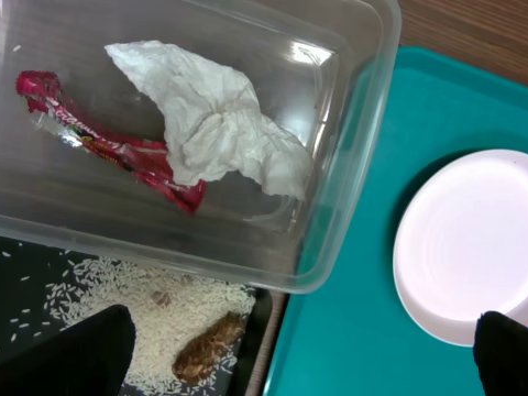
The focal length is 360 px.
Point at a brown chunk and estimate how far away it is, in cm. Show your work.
Location: (202, 351)
Edge pixels: (196, 337), (220, 356)
Apparent size = sqrt((220 - 196)^2 + (356 - 337)^2) = 31 px
Actual size ≈ 2.7 cm
Depth = focal length * actual size / apparent size = 360 * 2.7 / 31 = 31.4 cm
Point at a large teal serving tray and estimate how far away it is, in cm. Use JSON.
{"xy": [354, 350], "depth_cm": 34.6}
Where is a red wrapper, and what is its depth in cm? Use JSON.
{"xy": [140, 154], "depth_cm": 25.6}
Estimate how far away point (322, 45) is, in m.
0.294
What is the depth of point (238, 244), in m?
0.311
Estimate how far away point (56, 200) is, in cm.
28.3
